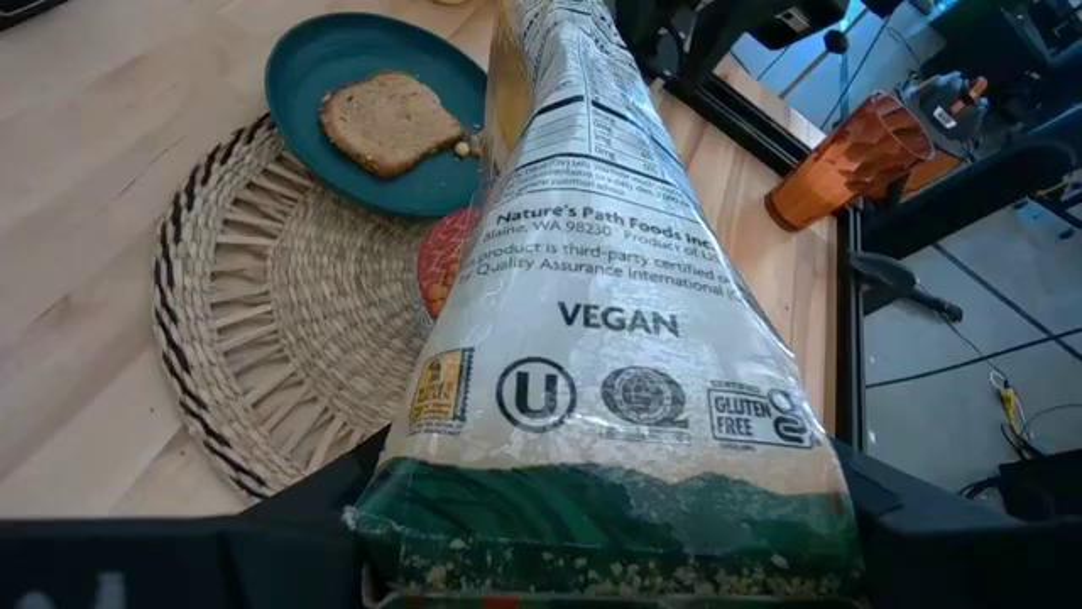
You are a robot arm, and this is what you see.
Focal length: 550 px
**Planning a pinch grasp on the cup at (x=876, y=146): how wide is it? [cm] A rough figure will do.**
roughly 7 cm

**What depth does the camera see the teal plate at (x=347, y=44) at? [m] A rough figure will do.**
roughly 0.43 m

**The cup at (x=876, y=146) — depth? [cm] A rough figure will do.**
roughly 57 cm

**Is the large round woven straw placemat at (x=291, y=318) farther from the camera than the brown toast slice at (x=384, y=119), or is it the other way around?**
the brown toast slice

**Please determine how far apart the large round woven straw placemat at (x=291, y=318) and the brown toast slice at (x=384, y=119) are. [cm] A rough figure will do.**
roughly 18 cm

